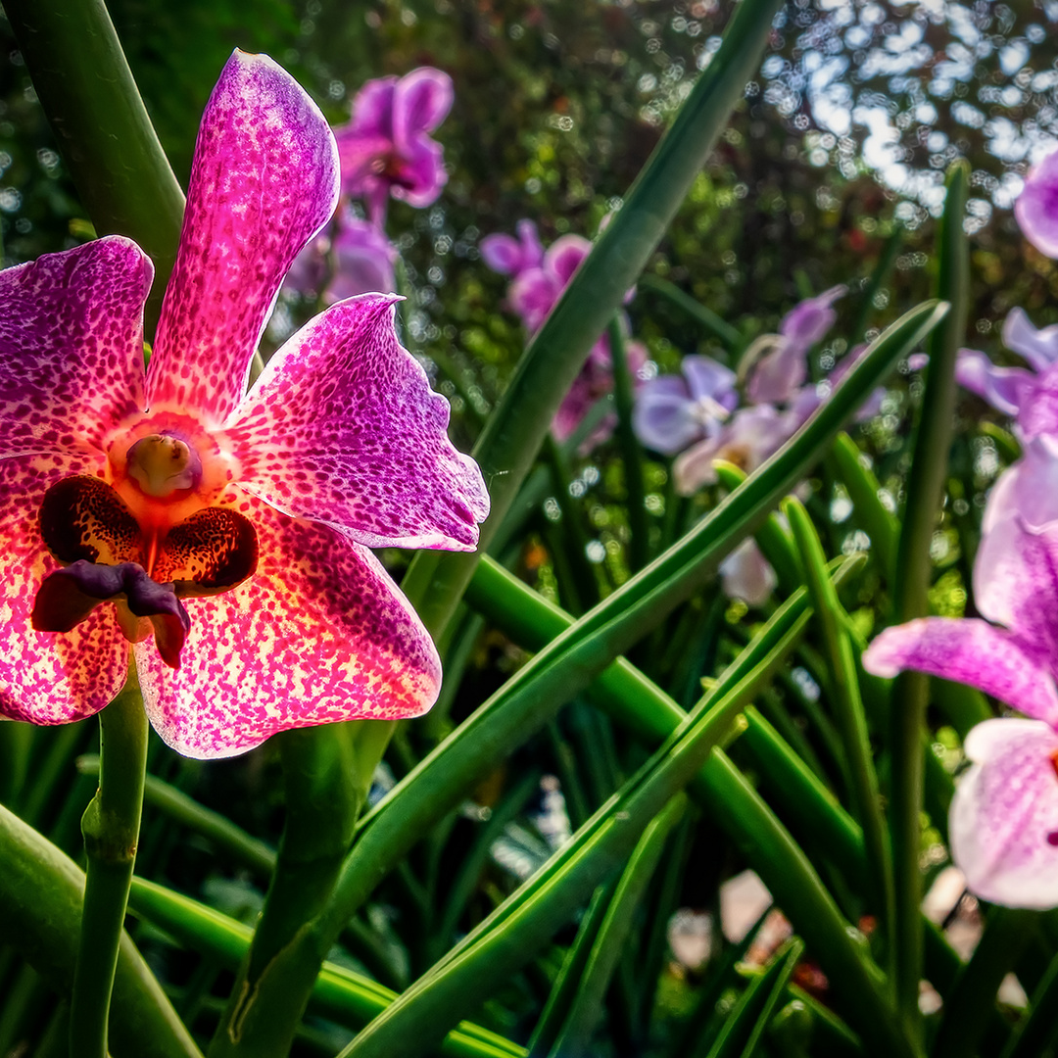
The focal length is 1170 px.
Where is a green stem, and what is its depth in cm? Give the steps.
Pixel: (919, 584)
Edge pixels: (903, 1013), (956, 163)
Span in the image = √((956 - 903)² + (1013 - 163)²) = 852 px
Actual span ≈ 15.2 cm
Distance = focal length · actual span / span in the image = 1170 · 15.2 / 852 = 20.9 cm
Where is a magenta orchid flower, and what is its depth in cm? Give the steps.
Pixel: (171, 463)
Edge pixels: (222, 751), (228, 63)
Span in the image = √((228 - 222)² + (751 - 63)²) = 688 px
Actual span ≈ 6.5 cm
Distance = focal length · actual span / span in the image = 1170 · 6.5 / 688 = 11.1 cm
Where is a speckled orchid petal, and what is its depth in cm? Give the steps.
Pixel: (242, 232)
Edge pixels: (189, 412), (283, 71)
Span in the image = √((283 - 189)² + (412 - 71)²) = 354 px
Actual span ≈ 3.4 cm
Distance = focal length · actual span / span in the image = 1170 · 3.4 / 354 = 11.2 cm
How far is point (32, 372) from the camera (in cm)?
10.6
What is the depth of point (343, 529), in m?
0.114
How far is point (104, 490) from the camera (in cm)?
11.0
